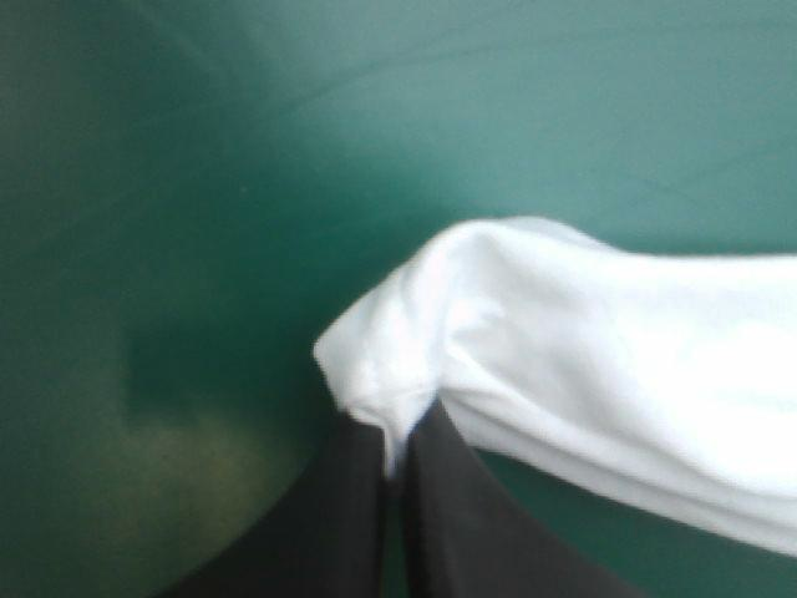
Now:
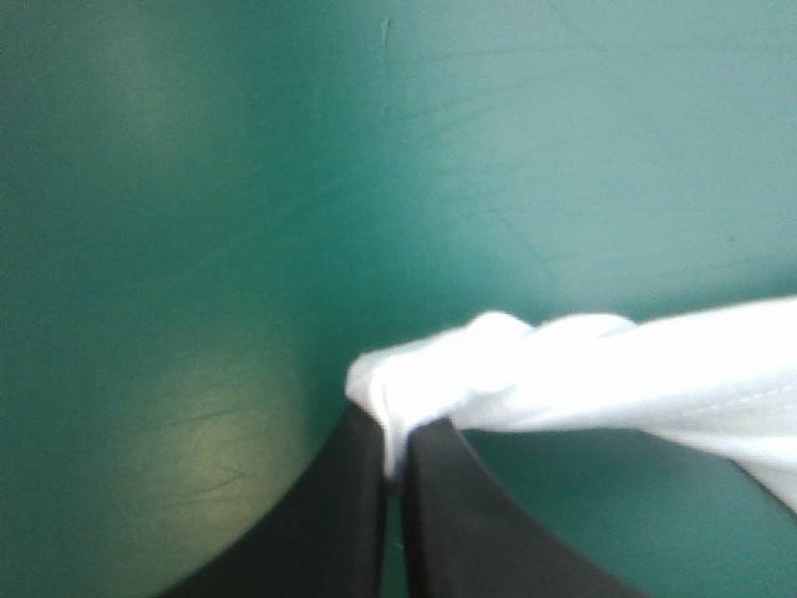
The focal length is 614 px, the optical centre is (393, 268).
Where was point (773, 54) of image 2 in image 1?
[465, 50]
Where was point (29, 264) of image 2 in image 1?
out of view
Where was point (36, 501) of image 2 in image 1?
out of view
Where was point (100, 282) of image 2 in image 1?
out of view
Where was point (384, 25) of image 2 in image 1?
out of view
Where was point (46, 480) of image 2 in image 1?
out of view
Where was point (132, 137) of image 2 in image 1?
out of view
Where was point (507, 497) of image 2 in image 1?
on the gripper
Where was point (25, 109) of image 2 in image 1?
out of view
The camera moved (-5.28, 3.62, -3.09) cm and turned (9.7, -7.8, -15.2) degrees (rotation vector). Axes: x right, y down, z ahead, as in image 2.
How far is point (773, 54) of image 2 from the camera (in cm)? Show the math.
In image 1: (465, 50)
Lens distortion: small
Corrected for the turn = (465, 50) rotated by (-9.7, 7.8, 15.2) degrees = (587, 192)
Parallax in x = 587 - 773 = -186 px
Pixels from centre = 587 - 393 = 194 px
Depth = (focal length * move right - pixels from centre * move ahead) / parallax = (614 * (-5.28) - 194 * (-3.09)) / (-186) = (-3241.92 - (-599.46)) / (-186) = -2642.46 / (-186) = 14.2 cm
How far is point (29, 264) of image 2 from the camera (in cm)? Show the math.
In image 1: out of view, so can't triangulate
Estimated depth ≈ 16.6 cm
